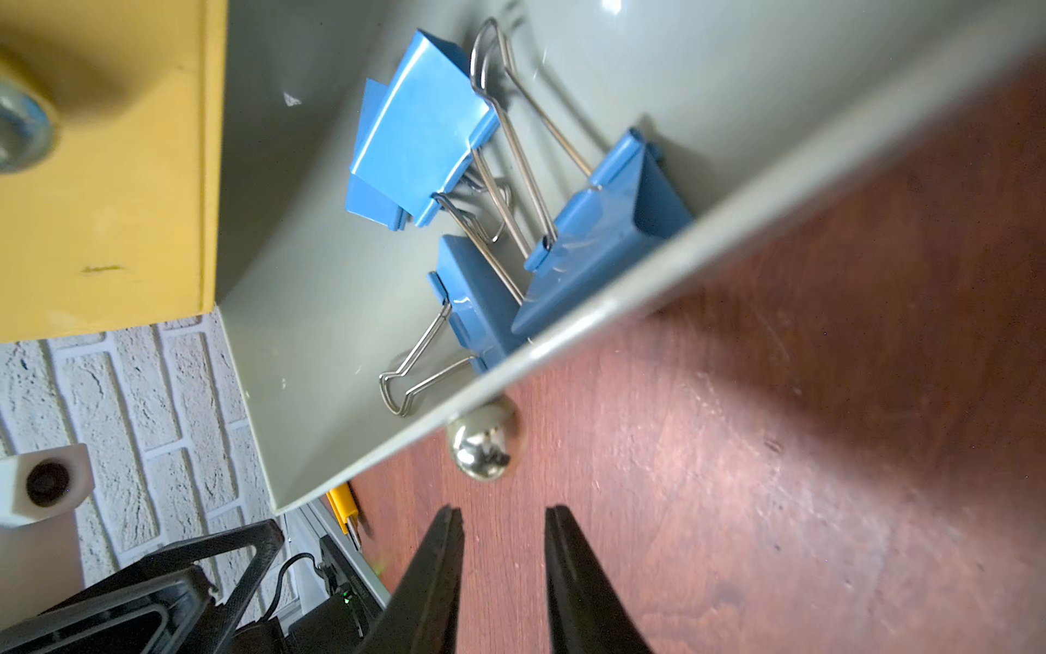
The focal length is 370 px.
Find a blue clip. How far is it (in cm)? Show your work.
Location: (433, 121)
Edge pixels: (378, 191), (468, 63)
Apparent size = √((468 − 378)² + (191 − 63)²) = 156 px
Real size ≈ 4.9 cm
Depth = focal length × real size ÷ apparent size = 370 × 4.9 ÷ 156 = 11.6 cm
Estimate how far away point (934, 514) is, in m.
0.084
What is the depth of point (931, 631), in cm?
8.8
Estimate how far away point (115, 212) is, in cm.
9.5
